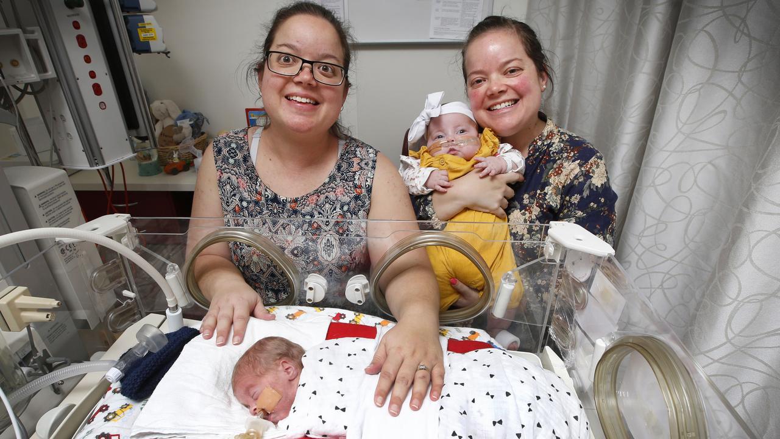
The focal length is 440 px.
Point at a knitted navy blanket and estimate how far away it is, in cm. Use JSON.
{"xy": [155, 366], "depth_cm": 52.7}
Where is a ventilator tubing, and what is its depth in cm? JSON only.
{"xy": [59, 377], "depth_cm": 50.5}
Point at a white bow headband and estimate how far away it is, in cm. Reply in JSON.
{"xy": [435, 113], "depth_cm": 85.7}
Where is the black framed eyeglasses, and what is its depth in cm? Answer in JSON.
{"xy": [297, 64], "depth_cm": 64.8}
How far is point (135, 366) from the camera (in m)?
0.53
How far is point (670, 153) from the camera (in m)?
0.69
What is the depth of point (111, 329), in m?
0.62
